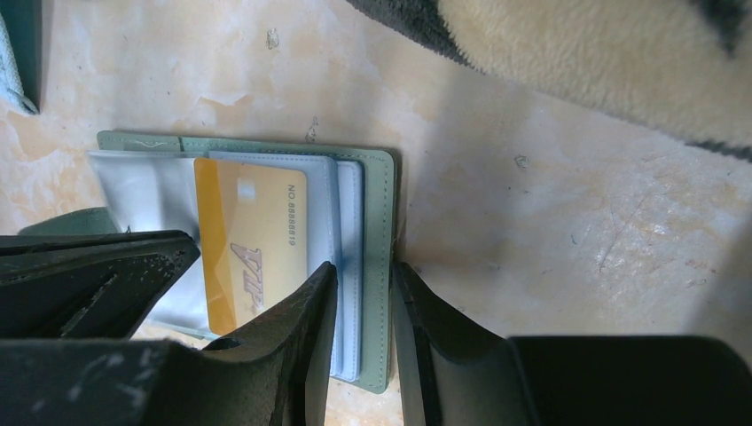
Relative to my fingertips, how far to the side is the tan-orange credit card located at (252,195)? Use a full sentence.
Answer:
The lateral move that lines the hand up with the tan-orange credit card is 4.7 cm to the left.
Is the tan-orange credit card beyond where the jaws end up after a 5.6 cm advance along their pointing direction?
Answer:
no
